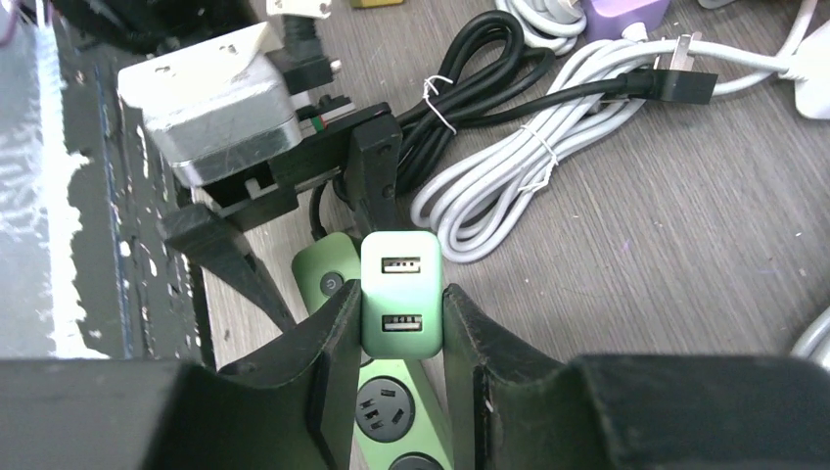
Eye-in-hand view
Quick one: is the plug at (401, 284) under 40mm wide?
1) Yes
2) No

1) Yes

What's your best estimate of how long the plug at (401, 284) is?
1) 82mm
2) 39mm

2) 39mm

